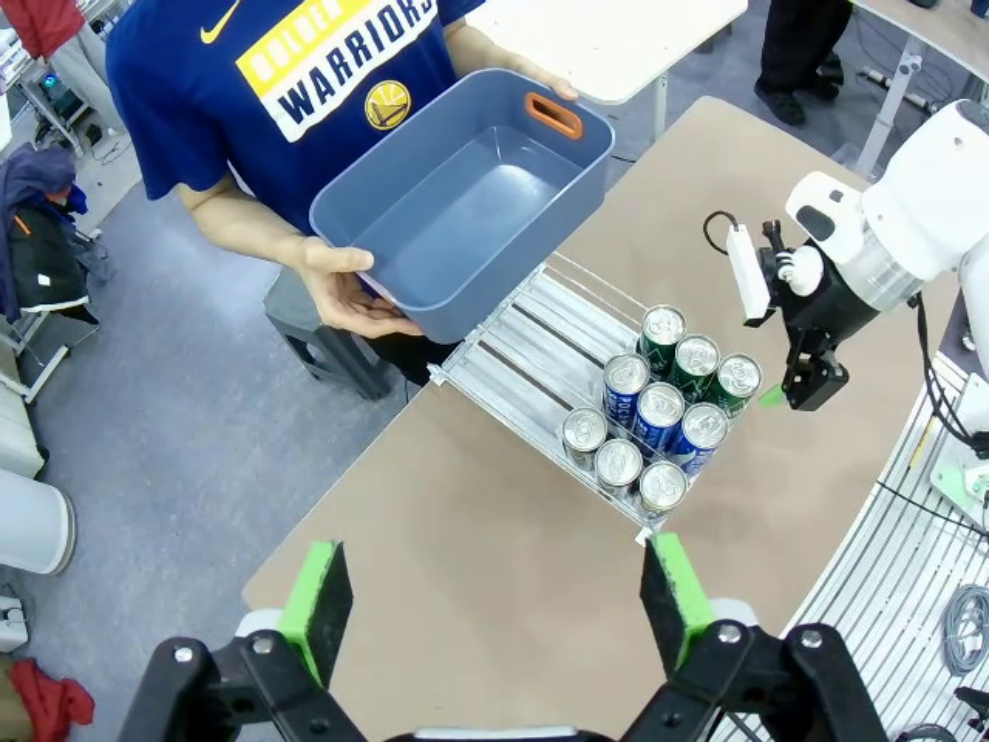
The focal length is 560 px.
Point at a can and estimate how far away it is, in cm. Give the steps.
Position in the image: (655, 419)
Edges: (637, 413), (677, 426)
Size in the image = sqrt((677 - 637)**2 + (426 - 413)**2) = 42 px
True size ~ 4.6 cm
Depth = focal length * true size / size in the image = 560 * 4.6 / 42 = 61.3 cm
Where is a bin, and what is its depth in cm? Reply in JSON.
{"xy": [464, 192], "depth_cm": 60.5}
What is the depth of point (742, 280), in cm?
40.6
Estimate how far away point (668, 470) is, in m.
0.57
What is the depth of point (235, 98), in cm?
49.5
